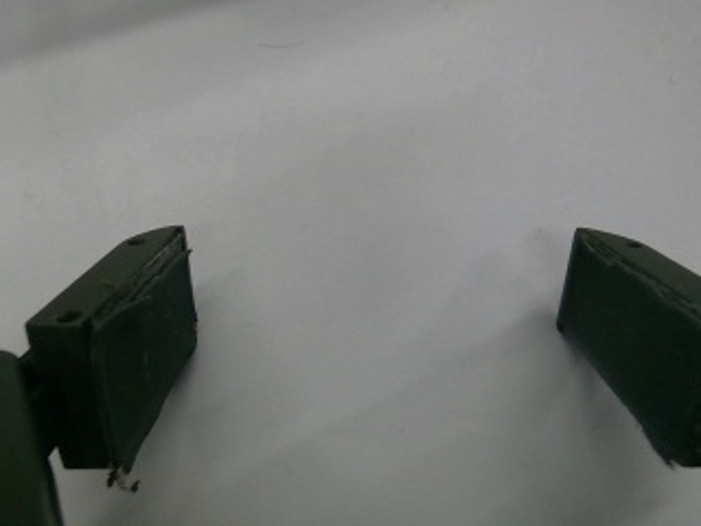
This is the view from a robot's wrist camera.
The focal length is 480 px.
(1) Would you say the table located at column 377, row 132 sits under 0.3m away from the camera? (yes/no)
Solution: Yes
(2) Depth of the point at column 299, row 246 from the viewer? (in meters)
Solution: 0.114m
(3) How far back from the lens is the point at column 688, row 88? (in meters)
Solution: 0.140m
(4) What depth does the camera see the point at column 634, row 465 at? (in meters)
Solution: 0.094m
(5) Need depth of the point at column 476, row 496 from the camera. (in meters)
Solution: 0.091m
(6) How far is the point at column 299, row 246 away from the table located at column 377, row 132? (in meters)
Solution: 0.041m
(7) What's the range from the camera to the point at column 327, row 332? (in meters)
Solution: 0.105m
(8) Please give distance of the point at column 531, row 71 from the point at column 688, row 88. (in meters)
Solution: 0.046m
